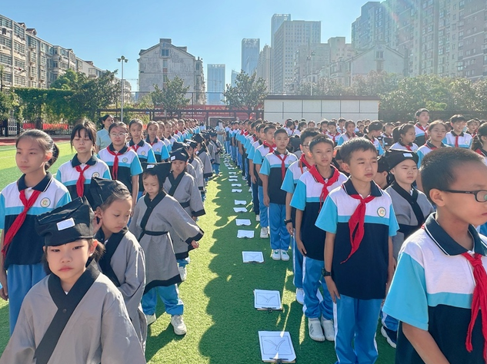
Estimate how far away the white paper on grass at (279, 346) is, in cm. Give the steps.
Edges: (260, 346), (293, 346)
Actual span: about 31.2 cm
Apparent span = 293 - 260 = 33 px
Focal length: about 380 px
Depth = focal length * actual span / apparent span = 380 * 31.2 / 33 = 359.3 cm
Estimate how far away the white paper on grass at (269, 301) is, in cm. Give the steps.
Edges: (253, 300), (281, 300)
Actual span: about 32.4 cm
Apparent span = 281 - 253 = 28 px
Depth = focal length * actual span / apparent span = 380 * 32.4 / 28 = 439.7 cm
